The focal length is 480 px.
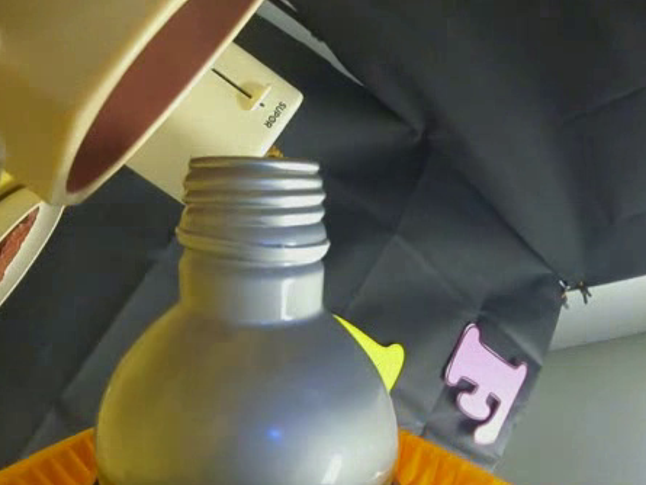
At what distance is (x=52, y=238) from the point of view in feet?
2.07

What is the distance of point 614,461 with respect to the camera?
1556mm

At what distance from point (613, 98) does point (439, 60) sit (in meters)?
0.41

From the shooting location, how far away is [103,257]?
67.3 centimetres

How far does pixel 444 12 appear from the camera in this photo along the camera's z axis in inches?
33.44

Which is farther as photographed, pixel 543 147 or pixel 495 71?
pixel 543 147

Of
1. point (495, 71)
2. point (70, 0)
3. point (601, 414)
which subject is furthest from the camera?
point (601, 414)

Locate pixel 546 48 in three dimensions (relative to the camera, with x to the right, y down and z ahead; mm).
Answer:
(484, -451, 839)

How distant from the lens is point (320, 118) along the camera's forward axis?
3.290 feet

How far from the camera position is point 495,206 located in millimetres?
1313

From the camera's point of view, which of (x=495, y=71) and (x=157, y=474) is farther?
(x=495, y=71)

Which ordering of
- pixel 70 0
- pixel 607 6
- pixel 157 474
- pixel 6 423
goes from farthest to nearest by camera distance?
pixel 607 6
pixel 6 423
pixel 157 474
pixel 70 0

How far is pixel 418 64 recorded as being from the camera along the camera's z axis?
3.244 feet

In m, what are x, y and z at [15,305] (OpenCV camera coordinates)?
(-0.440, 0.109, 0.580)

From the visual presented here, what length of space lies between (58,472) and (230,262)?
0.252ft

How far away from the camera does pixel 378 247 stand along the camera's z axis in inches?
40.10

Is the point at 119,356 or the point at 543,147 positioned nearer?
the point at 119,356

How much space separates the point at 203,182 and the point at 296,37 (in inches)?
42.56

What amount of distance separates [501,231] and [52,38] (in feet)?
4.52

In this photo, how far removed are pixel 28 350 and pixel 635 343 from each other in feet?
8.36

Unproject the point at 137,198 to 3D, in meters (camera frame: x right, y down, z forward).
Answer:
(-0.297, -0.082, 0.721)

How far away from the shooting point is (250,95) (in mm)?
445

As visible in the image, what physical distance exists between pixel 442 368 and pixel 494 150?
0.62 metres
